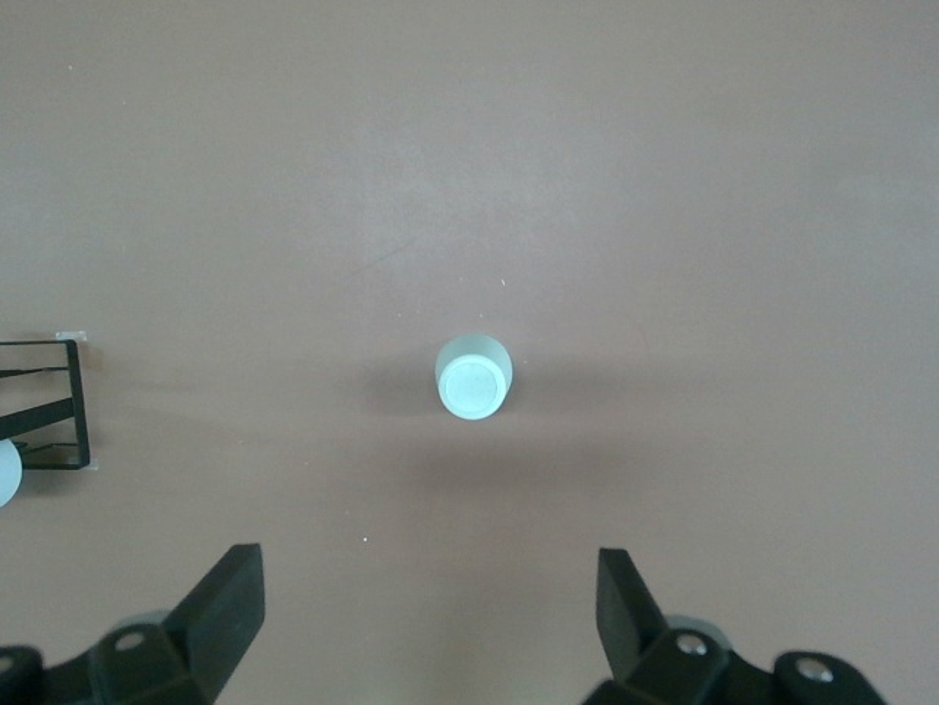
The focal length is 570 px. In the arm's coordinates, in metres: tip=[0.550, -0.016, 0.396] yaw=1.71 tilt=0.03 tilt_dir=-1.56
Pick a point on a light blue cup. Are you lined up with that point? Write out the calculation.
Light blue cup: at (474, 363)
Spot straight below the gripper: (466, 384)
Error right in the image ≈ 0.006 m
Error up in the image ≈ 0.017 m
Image right, in the arm's axes = (cos(yaw), sin(yaw)) = (cos(1.71), sin(1.71)) = (-0.139, 0.990)
Image up, in the arm's axes = (-sin(yaw), cos(yaw)) = (-0.990, -0.139)
Move = error right × image right + error up × image up = 0.006 × (-0.139, 0.990) + 0.017 × (-0.990, -0.139) = (-0.018, 0.004) m
Target = tip + move = (0.550, -0.016) + (-0.018, 0.004) = (0.532, -0.012) m
Distance to move = √((-0.018)² + 0.004²) = 0.018 m
Lined up (within 0.02 m)? 0.018 < 0.02, so yes
